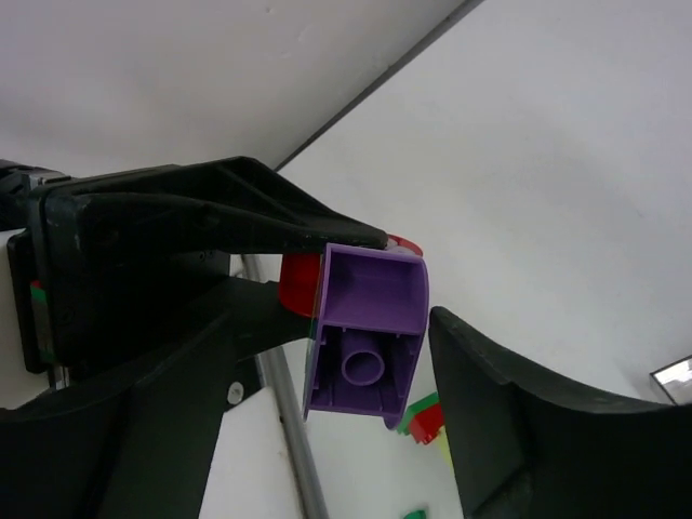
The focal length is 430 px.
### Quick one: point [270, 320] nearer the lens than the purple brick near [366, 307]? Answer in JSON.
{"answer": false}

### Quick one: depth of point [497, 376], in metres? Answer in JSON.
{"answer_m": 0.084}

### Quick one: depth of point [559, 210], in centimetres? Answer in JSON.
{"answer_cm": 43.9}

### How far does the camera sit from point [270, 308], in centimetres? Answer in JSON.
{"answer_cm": 19.6}

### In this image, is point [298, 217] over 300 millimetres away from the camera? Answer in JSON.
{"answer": false}

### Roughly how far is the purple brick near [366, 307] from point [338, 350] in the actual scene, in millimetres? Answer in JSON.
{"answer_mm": 18}

